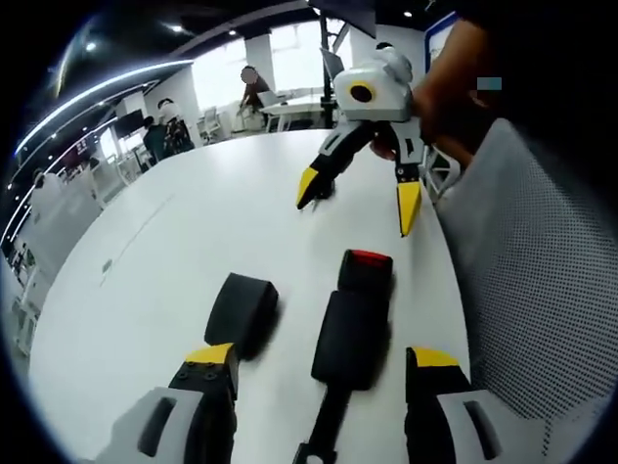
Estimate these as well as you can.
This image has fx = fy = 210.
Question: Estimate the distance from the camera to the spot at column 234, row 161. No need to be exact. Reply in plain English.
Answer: The spot at column 234, row 161 lies at roughly 543 mm from the camera.

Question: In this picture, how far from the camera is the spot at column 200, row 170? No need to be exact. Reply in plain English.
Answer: The depth at the spot at column 200, row 170 is 538 mm.

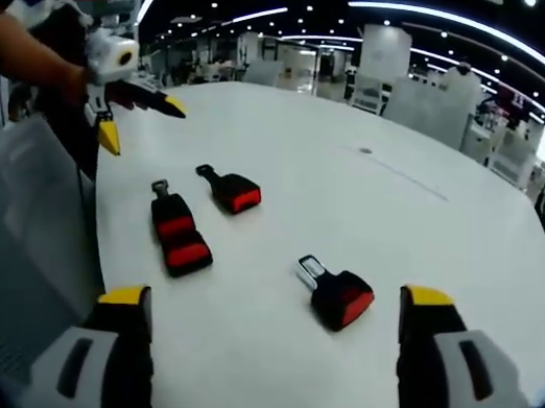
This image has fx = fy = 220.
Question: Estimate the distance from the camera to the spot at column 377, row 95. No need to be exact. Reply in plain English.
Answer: The spot at column 377, row 95 lies at roughly 2402 mm from the camera.

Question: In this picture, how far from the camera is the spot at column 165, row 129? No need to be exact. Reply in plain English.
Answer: The depth at the spot at column 165, row 129 is 582 mm.

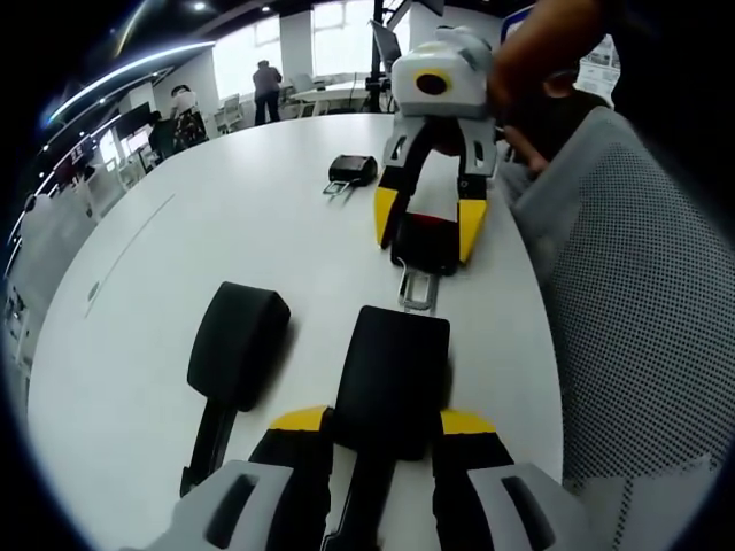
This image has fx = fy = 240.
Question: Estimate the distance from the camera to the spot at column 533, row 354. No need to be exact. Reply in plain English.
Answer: The spot at column 533, row 354 lies at roughly 141 mm from the camera.

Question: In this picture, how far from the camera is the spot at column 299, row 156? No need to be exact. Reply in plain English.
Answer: The depth at the spot at column 299, row 156 is 339 mm.

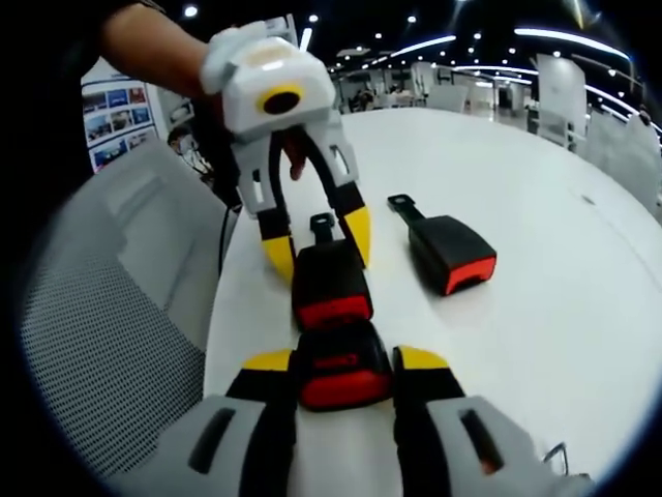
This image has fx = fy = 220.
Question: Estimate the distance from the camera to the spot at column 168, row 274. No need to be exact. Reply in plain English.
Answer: The spot at column 168, row 274 lies at roughly 176 mm from the camera.

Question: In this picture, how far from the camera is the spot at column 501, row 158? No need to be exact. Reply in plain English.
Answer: The depth at the spot at column 501, row 158 is 347 mm.

